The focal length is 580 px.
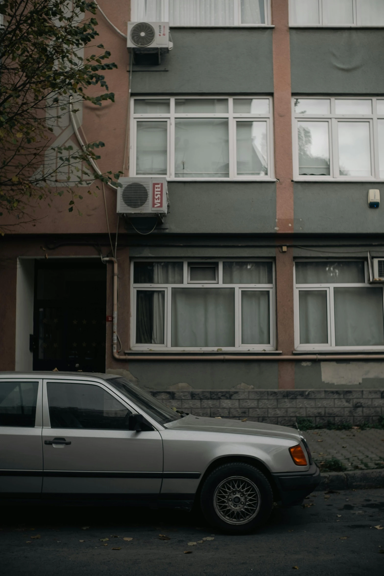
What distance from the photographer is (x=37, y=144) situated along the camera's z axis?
1094 cm

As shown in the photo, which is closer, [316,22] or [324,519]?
[324,519]

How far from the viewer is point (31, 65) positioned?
27.3ft

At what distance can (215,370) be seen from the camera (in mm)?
10797

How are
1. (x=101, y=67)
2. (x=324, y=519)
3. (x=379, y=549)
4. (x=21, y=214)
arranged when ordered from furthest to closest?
(x=21, y=214)
(x=101, y=67)
(x=324, y=519)
(x=379, y=549)

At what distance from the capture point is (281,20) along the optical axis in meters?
11.4

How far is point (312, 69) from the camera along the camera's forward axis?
444 inches

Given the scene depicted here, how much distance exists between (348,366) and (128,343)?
4.13m

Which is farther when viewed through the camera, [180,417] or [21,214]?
[21,214]

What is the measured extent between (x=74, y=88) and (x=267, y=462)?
583 cm

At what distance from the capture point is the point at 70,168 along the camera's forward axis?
35.7 ft

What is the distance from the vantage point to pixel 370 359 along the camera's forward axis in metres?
10.9

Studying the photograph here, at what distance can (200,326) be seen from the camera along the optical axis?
11180 millimetres

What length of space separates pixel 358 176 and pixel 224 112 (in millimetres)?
2884

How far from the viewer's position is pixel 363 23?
37.8ft

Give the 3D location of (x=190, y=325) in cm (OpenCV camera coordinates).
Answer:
(-2, 73, 1119)

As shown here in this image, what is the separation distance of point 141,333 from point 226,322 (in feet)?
5.43

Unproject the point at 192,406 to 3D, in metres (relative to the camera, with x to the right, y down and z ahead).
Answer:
(0.01, 2.16, 10.61)

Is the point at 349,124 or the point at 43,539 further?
the point at 349,124

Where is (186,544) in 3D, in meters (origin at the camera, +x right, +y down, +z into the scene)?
(-0.05, 2.21, 4.99)

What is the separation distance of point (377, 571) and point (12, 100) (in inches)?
284

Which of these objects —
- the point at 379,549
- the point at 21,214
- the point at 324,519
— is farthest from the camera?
the point at 21,214

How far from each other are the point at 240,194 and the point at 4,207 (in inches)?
172
